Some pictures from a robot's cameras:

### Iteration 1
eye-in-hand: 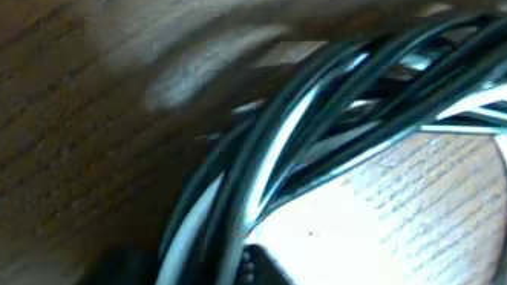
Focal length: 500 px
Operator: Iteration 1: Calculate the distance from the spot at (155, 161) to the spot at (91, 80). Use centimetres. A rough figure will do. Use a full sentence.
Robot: The direct distance between the spot at (155, 161) and the spot at (91, 80) works out to 2 centimetres.

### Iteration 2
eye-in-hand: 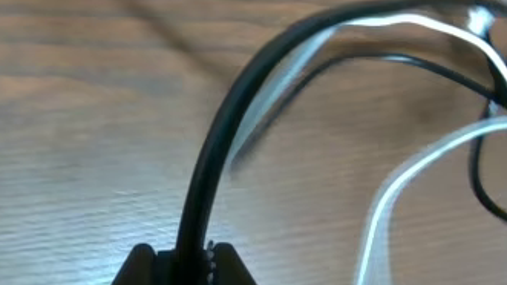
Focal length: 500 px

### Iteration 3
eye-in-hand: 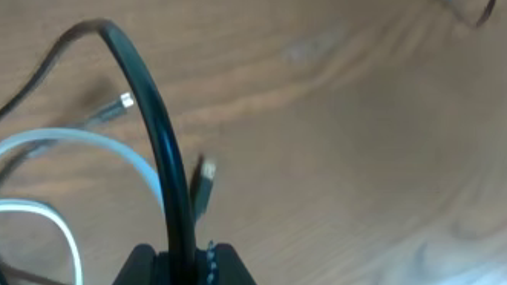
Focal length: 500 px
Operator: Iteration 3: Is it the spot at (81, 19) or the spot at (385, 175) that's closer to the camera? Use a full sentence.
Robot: In the comparison between the spot at (81, 19) and the spot at (385, 175), the closer to the camera is the spot at (81, 19).
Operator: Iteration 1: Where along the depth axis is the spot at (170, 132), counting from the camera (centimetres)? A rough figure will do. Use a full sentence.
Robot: The photo places the spot at (170, 132) at a depth of 9 centimetres.
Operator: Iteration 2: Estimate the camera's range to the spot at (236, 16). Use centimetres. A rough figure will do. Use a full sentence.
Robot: The photo places the spot at (236, 16) at a depth of 25 centimetres.
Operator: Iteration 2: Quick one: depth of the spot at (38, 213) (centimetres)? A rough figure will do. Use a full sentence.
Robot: Along the camera's viewing axis, the spot at (38, 213) is 23 centimetres out.
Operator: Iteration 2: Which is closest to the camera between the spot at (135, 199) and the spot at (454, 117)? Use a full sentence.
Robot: The spot at (135, 199) and the spot at (454, 117) differ in depth, and the closer of them is the spot at (135, 199).
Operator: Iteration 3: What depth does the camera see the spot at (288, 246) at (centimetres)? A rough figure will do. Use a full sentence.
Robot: The spot at (288, 246) has a depth from the camera of 44 centimetres.
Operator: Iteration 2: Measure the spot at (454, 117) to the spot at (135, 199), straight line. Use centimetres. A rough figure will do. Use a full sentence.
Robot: The distance of the spot at (454, 117) from the spot at (135, 199) is about 18 centimetres.
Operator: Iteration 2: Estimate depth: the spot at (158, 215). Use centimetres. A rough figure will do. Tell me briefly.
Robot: The camera depth at the spot at (158, 215) is 25 centimetres.
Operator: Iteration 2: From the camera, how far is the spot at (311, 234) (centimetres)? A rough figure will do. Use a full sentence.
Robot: From the look of it, the spot at (311, 234) is 27 centimetres from the camera.
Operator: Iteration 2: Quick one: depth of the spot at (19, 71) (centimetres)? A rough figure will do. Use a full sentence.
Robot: The range from the camera to the spot at (19, 71) is 22 centimetres.
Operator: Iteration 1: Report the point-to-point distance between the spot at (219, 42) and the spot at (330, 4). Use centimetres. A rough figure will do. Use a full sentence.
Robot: The segment joining the spot at (219, 42) and the spot at (330, 4) has a length of 2 centimetres.
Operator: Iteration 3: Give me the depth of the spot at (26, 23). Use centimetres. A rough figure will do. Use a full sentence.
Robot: Seen from the camera, the spot at (26, 23) lies at a depth of 33 centimetres.
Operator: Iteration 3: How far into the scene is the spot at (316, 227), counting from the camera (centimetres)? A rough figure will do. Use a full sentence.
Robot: Along the camera's viewing axis, the spot at (316, 227) is 46 centimetres out.
